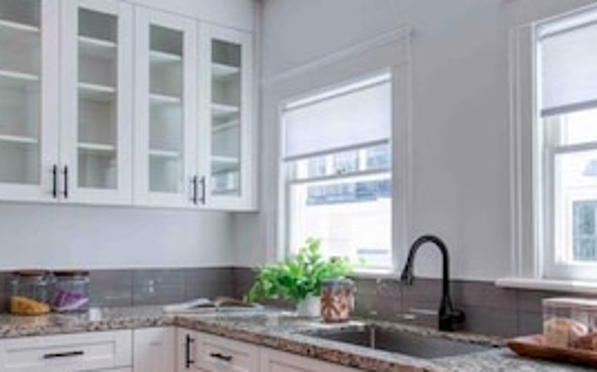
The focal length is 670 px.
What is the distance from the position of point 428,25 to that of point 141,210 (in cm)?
195

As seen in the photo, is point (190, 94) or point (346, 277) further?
point (190, 94)

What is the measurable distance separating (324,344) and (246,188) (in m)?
1.81

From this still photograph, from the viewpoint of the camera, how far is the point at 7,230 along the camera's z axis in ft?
11.6

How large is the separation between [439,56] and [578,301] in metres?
1.25

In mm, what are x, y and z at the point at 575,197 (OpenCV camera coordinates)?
(972, 38, 2239)

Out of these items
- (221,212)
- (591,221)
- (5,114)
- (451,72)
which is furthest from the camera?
(221,212)

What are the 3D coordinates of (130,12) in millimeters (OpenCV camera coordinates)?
(-819, -860, 3619)

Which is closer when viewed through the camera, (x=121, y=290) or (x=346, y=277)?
(x=346, y=277)

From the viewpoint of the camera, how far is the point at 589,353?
173 centimetres

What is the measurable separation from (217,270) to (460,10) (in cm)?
220

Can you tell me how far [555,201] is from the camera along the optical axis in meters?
2.28

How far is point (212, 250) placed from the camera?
412 centimetres

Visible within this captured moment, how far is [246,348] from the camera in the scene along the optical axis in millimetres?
2613

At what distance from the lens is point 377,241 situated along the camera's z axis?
10.4ft

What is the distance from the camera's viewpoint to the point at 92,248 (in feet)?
12.4

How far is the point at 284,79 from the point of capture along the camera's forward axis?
3.74 metres

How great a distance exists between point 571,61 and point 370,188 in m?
1.23

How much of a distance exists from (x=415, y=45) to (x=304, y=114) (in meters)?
0.92

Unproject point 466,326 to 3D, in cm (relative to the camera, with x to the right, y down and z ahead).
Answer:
(66, 55, 252)

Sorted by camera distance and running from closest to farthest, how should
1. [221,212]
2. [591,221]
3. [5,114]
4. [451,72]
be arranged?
[591,221], [451,72], [5,114], [221,212]

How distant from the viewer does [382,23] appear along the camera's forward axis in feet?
10.1

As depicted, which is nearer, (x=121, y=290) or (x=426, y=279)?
(x=426, y=279)
